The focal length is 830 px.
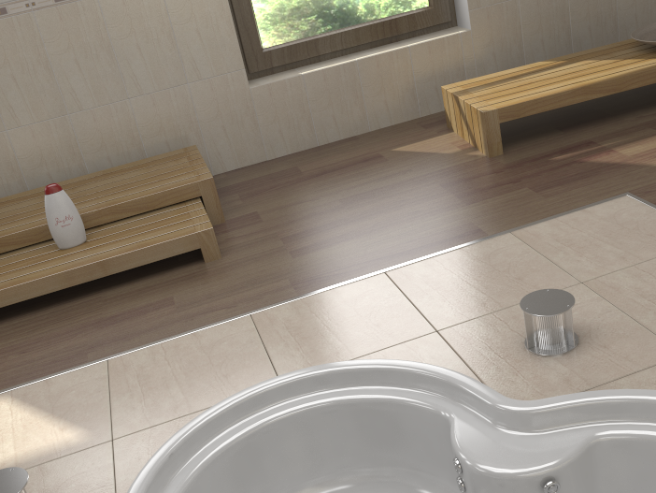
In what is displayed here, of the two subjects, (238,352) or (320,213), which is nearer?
(238,352)

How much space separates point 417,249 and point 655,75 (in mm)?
1611

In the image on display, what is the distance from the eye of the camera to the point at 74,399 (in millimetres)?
2598

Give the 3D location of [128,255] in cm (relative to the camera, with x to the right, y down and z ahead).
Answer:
(-78, 4, 328)

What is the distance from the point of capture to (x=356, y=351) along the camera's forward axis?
2.51 meters

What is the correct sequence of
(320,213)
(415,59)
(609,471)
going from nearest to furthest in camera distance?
1. (609,471)
2. (320,213)
3. (415,59)

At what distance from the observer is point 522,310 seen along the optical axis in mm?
2273

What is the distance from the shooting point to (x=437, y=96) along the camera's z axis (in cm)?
463

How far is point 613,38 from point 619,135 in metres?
1.31

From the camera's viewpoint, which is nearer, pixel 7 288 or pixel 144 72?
pixel 7 288

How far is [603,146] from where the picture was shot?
3649 mm

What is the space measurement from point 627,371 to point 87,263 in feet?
6.78

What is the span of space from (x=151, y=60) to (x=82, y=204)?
89 centimetres

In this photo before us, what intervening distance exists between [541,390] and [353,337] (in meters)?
0.66

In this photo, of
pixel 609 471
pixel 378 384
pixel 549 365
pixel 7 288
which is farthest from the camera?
pixel 7 288

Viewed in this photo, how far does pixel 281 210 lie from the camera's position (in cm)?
375

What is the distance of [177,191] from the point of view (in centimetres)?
365

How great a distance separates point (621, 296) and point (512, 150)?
1489 millimetres

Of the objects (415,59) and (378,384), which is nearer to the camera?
(378,384)

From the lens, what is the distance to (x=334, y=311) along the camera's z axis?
277cm

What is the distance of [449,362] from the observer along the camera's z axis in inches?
92.5

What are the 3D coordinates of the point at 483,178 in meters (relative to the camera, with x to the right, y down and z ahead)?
(0.68, -0.30, 3.60)

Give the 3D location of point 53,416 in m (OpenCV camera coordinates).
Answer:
(-0.83, 0.52, 2.53)
